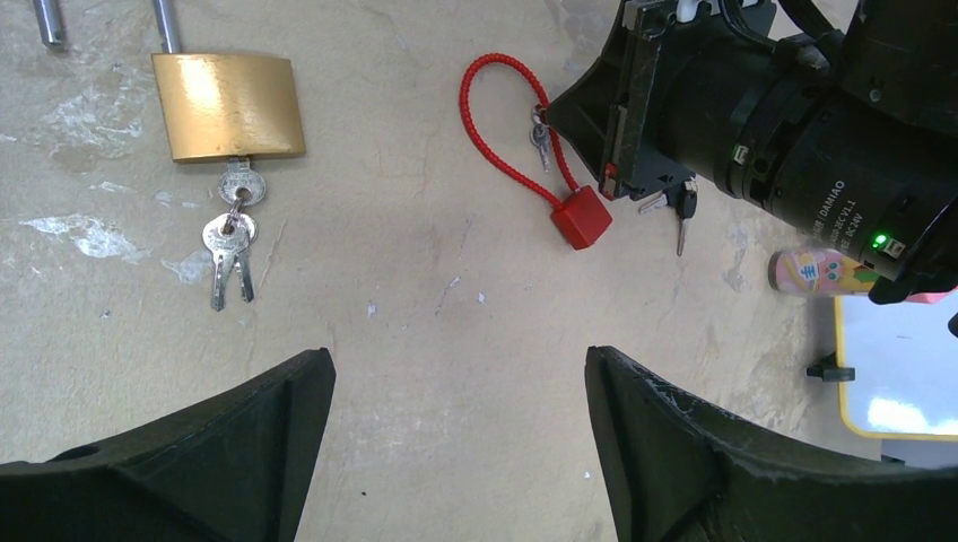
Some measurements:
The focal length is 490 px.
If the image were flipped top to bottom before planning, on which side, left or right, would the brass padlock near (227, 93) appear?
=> Left
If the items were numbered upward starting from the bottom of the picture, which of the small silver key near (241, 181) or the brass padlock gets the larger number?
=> The brass padlock
